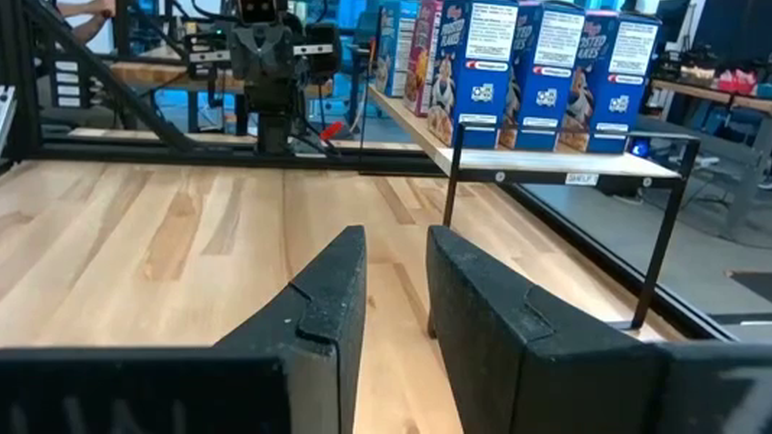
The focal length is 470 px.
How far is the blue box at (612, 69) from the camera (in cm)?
45.7
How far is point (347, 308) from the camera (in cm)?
6.8
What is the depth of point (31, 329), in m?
0.313
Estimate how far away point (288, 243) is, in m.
0.453
